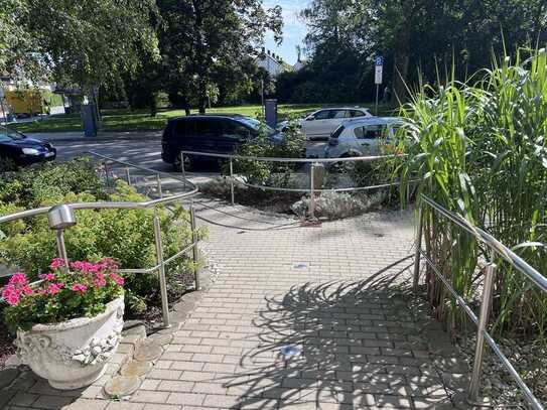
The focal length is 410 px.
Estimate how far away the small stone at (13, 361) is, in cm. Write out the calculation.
Edges: (4, 362), (22, 362)
Real size ~ 13.1 cm
Apparent size = 22 - 4 = 18 px
Depth = focal length * real size / apparent size = 410 * 13.1 / 18 = 298.4 cm
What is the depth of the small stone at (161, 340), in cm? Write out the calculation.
Edges: (147, 338), (172, 338)
Real size ~ 20.3 cm
Apparent size = 172 - 147 = 25 px
Depth = focal length * real size / apparent size = 410 * 20.3 / 25 = 332.9 cm
